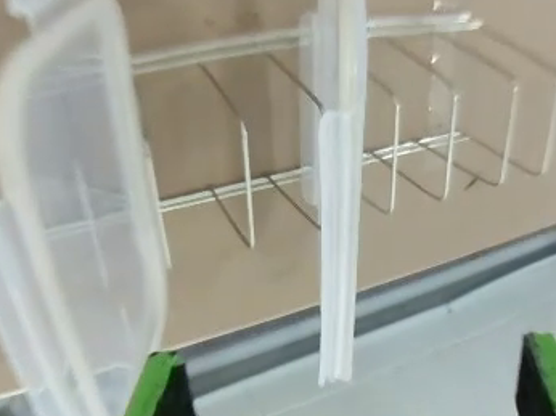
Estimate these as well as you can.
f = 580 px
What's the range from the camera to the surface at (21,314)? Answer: About 17.6 cm.
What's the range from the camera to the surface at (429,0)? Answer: About 35.6 cm.
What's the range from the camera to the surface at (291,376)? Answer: About 161.4 cm.
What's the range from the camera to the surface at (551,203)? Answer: About 49.3 cm.
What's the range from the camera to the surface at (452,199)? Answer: About 44.8 cm.
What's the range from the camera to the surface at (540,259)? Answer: About 191.9 cm.
